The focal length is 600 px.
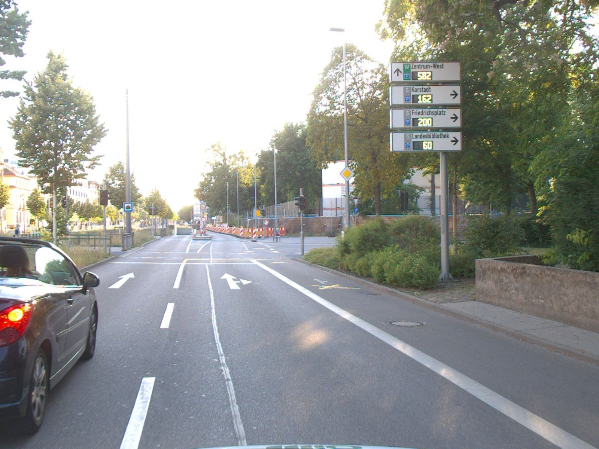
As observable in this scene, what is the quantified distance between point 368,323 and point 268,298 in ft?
12.8

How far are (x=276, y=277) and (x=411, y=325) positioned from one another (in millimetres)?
9251

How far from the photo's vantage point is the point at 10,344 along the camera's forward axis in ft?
12.7

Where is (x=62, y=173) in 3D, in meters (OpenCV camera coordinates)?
(-8.50, -1.76, 21.47)

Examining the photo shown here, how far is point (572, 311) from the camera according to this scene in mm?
9047

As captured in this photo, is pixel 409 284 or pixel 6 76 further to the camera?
pixel 409 284

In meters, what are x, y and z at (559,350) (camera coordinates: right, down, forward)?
(3.32, 1.53, 7.82)

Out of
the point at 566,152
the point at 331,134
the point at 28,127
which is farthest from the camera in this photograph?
the point at 331,134

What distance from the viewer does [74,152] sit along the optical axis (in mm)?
21282

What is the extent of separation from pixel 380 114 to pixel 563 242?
15641 mm

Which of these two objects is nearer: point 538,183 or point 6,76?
point 538,183

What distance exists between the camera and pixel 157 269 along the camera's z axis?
68.2 feet

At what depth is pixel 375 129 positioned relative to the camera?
28705mm

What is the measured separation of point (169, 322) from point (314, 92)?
18428 millimetres

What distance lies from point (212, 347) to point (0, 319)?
13.3 feet

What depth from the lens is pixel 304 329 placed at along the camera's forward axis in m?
9.07

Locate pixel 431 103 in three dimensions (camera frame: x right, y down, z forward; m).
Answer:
(3.37, -2.94, 15.52)

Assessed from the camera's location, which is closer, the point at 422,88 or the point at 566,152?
the point at 566,152

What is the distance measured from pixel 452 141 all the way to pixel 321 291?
4.94 m

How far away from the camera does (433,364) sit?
22.9 feet

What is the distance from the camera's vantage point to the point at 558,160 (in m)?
10.4

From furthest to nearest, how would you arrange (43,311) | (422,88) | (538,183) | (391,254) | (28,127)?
(28,127)
(422,88)
(391,254)
(538,183)
(43,311)

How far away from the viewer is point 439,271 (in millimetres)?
14234
